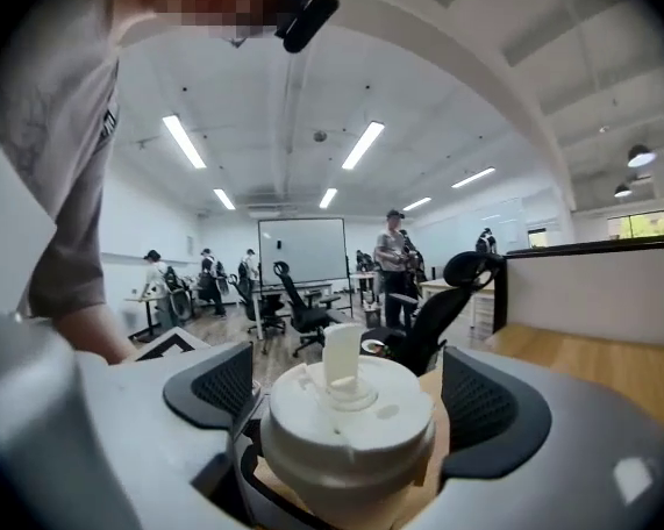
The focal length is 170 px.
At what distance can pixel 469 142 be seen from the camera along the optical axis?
2.916 metres

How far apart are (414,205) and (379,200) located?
1.324 metres

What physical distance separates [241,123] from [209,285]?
3639 mm

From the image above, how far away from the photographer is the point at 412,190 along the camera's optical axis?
18.493 feet

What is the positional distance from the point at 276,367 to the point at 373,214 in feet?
18.362

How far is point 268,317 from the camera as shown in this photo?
8.900 ft

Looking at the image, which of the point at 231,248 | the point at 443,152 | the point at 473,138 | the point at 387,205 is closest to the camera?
the point at 473,138

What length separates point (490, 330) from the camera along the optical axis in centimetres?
158.5

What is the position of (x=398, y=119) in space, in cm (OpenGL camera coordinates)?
(118.8, 272.8, -258.1)

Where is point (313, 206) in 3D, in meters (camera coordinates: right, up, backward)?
(-0.628, 1.943, -5.668)

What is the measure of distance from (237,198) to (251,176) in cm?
131.4

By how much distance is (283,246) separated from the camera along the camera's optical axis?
2333 mm

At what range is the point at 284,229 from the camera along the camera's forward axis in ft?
7.691

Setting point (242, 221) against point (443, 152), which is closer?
point (443, 152)

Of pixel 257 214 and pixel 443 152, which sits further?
pixel 257 214

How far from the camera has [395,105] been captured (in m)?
2.263

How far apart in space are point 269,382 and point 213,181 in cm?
459.9

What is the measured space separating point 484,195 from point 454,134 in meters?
2.175

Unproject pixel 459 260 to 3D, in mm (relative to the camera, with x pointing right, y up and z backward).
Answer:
(442, 14, -522)

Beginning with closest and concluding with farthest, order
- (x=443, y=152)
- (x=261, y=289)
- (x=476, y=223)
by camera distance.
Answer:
(x=261, y=289) → (x=443, y=152) → (x=476, y=223)

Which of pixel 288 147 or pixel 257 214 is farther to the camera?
pixel 257 214

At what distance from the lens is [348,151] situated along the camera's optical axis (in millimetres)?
3621

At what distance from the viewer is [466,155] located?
3370mm
